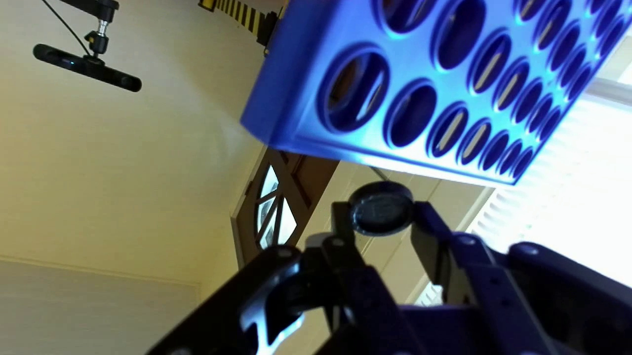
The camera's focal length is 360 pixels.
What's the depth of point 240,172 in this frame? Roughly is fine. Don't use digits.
two thousand forty-eight millimetres
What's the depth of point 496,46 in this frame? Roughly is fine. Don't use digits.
one hundred forty-eight millimetres
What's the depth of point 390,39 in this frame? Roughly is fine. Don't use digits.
one hundred four millimetres
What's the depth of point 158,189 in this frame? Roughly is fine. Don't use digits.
one thousand nine hundred thirty-nine millimetres
